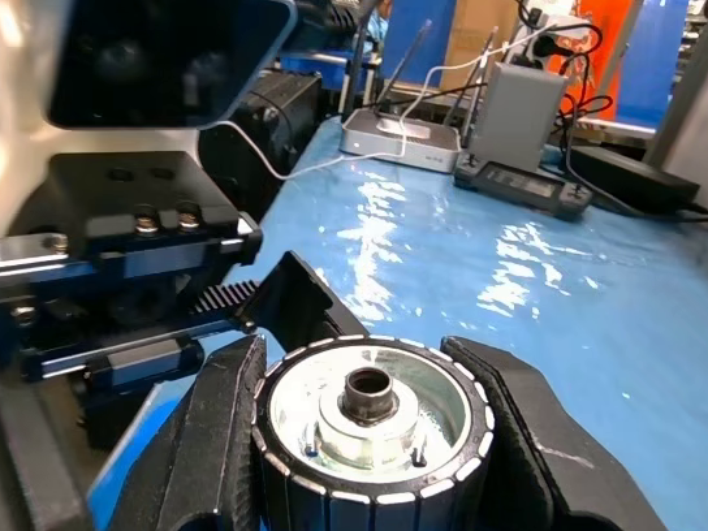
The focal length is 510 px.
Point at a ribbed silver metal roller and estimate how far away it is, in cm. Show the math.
Pixel: (374, 432)
Edges: (261, 454), (483, 476)
Apparent size = √((483 − 261)² + (476 − 454)²) = 223 px
Physical size ≈ 3.1 cm
Distance from the camera = focal length × physical size / apparent size = 510 × 3.1 / 223 = 7.1 cm
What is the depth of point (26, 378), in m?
0.10
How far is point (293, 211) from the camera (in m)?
0.60
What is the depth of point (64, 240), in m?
0.11
